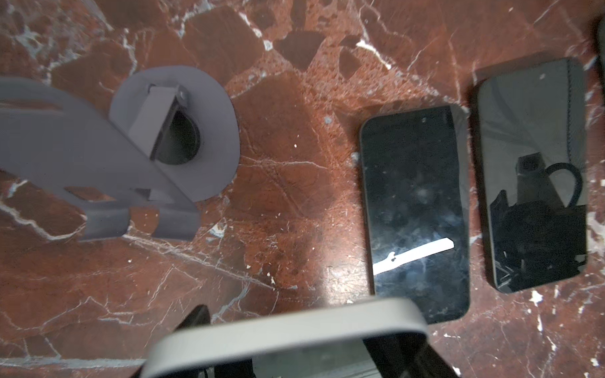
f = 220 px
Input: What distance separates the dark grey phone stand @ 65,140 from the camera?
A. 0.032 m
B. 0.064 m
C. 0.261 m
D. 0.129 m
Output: B
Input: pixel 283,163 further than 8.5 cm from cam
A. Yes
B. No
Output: A
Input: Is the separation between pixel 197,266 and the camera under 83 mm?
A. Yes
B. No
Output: B
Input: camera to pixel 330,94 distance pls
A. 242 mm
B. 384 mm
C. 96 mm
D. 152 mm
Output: D
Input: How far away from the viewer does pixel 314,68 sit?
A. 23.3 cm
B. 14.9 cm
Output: B
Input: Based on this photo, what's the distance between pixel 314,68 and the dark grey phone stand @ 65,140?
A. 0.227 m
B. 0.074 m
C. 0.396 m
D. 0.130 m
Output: D
